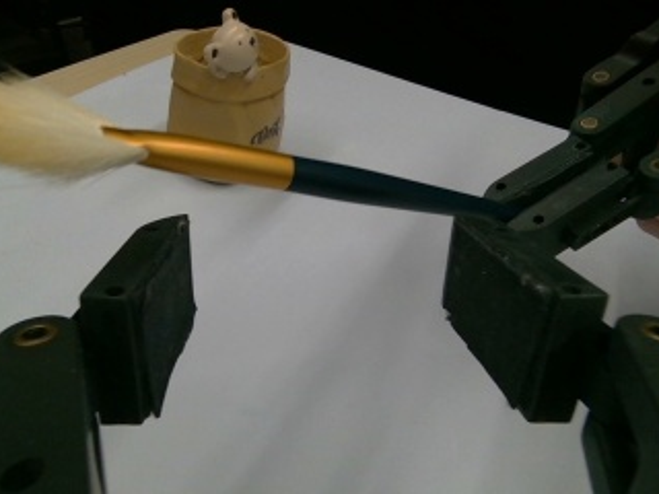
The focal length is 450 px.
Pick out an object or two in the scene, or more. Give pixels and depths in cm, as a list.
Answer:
- brush (266, 165): 11.0 cm

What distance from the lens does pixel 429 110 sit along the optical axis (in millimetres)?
433

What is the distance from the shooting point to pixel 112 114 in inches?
13.40

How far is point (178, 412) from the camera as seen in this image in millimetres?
185

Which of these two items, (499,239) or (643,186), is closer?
(499,239)

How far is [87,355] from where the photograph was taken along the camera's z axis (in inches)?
2.73

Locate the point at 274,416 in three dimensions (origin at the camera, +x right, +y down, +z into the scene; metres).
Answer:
(-0.024, 0.073, 0.191)

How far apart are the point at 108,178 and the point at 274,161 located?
22.3 cm

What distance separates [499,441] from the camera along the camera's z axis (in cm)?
20.3

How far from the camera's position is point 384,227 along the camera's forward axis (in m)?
0.296

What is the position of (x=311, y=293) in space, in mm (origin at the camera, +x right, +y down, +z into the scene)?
(-10, 25, 245)

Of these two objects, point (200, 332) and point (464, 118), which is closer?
point (200, 332)

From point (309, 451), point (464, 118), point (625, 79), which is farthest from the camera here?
point (464, 118)

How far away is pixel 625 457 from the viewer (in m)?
0.065

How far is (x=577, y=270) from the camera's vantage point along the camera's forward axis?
0.297m

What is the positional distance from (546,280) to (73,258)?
0.237 metres

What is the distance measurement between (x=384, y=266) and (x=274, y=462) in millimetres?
130

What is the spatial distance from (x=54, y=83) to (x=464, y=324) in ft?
1.510
